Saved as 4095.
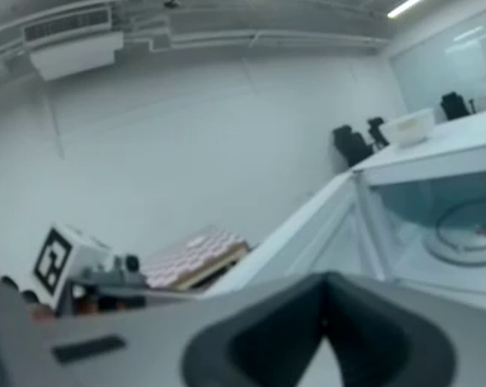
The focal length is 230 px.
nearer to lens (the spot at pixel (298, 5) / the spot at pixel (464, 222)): The spot at pixel (464, 222)
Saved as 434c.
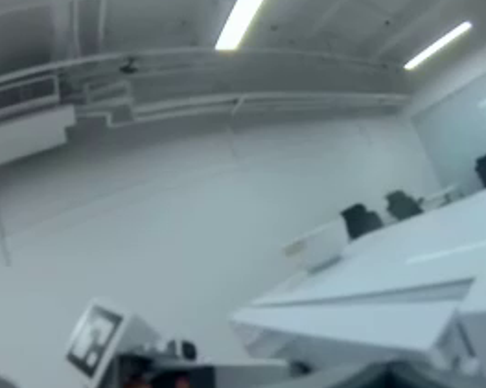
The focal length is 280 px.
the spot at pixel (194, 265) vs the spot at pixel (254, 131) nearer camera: The spot at pixel (194, 265)
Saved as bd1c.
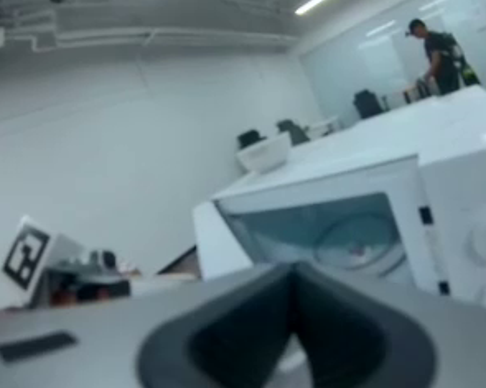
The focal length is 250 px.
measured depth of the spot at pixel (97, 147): 9.2 feet
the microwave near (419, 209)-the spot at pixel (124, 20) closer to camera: The microwave near (419, 209)
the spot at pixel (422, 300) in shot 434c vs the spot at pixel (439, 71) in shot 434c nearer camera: The spot at pixel (422, 300) in shot 434c
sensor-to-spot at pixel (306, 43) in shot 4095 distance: 11.1 feet
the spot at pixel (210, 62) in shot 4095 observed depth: 10.4 feet
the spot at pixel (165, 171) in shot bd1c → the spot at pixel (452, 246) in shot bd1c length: 11.0 feet
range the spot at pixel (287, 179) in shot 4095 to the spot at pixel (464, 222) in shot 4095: 10.1 feet
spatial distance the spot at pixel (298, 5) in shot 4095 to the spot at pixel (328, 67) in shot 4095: 4.3 feet
